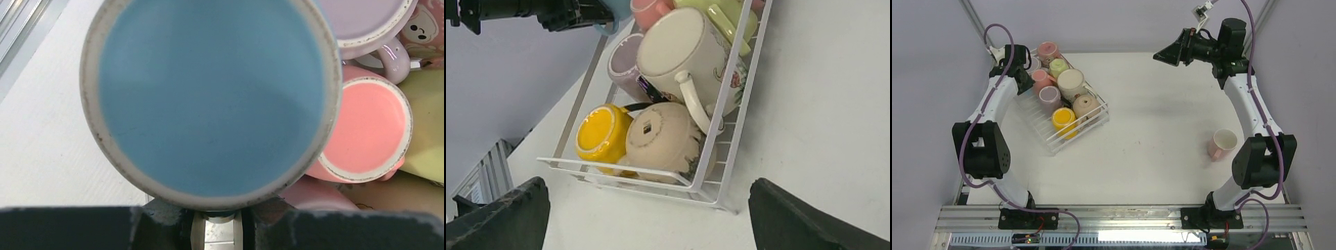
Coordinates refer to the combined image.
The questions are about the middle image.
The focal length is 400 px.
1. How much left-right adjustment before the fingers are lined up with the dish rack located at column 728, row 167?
90 mm to the right
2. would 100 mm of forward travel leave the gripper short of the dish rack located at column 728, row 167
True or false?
true
